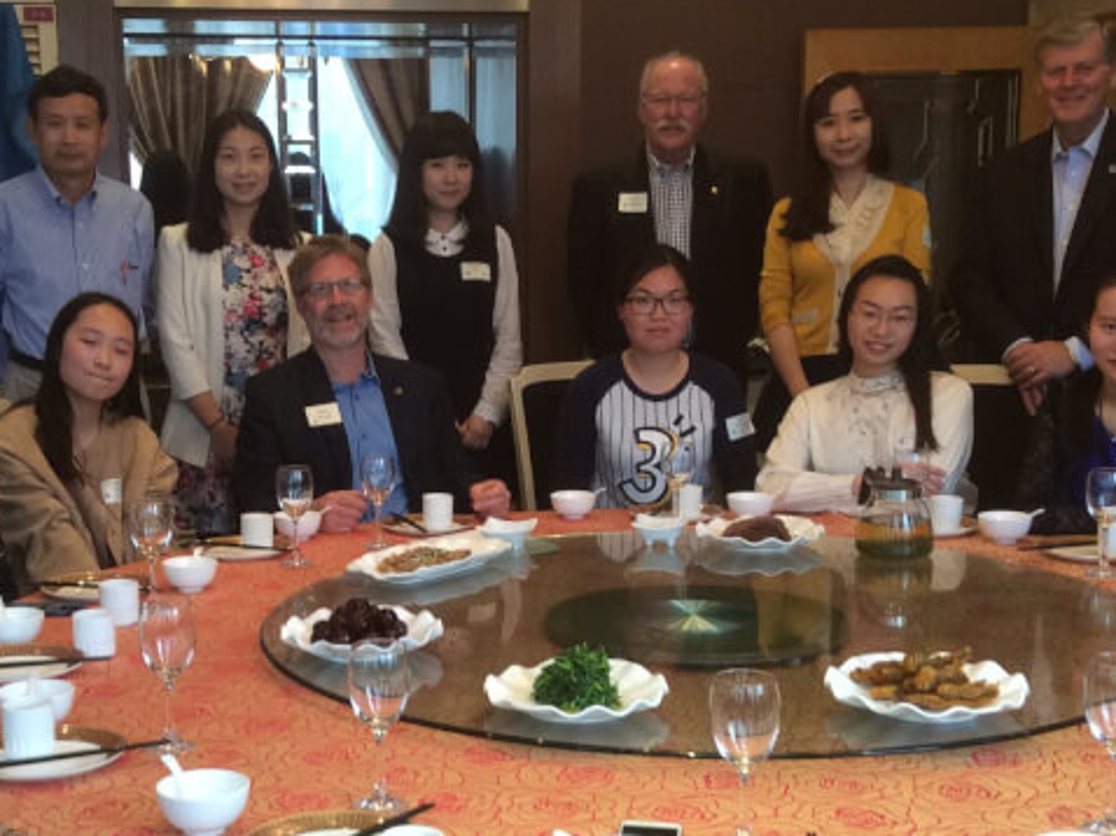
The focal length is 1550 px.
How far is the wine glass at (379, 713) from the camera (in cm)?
162.2
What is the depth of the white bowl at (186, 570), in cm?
264.4
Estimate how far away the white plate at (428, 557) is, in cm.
270.5
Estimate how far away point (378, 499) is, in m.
2.939
